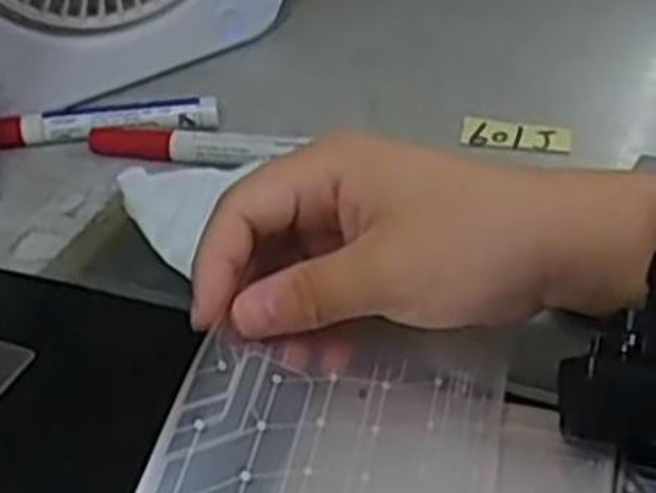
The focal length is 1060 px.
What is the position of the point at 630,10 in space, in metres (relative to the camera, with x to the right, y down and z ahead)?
(0.193, -0.150, 0.657)

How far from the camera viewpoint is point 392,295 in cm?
35.6

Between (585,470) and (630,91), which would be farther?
(630,91)

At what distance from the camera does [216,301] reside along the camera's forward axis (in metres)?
0.354

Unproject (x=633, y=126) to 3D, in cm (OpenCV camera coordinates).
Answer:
(16.2, -6.4, 54.9)

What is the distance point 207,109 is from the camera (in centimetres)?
55.8

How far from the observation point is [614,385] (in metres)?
0.359

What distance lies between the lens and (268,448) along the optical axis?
347 millimetres

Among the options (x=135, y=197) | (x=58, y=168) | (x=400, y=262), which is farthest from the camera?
(x=58, y=168)

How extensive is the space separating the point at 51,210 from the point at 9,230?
22mm

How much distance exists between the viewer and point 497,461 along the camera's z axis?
0.369 metres

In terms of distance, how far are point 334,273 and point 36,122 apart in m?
0.261

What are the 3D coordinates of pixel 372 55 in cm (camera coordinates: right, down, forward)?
(2.6, -11.3, 62.4)

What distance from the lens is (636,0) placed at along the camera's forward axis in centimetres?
67.1

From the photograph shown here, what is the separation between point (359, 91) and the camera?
1.898 ft

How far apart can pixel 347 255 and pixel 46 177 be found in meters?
0.238

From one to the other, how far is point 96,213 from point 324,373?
19.1 cm

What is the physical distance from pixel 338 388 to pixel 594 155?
23.0 centimetres

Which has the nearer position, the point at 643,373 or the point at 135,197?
the point at 643,373

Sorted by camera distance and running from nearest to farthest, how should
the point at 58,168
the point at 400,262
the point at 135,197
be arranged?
the point at 400,262
the point at 135,197
the point at 58,168

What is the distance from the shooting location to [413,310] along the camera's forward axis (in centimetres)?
35.8

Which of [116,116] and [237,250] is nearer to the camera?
[237,250]

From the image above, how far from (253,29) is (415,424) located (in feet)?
1.101
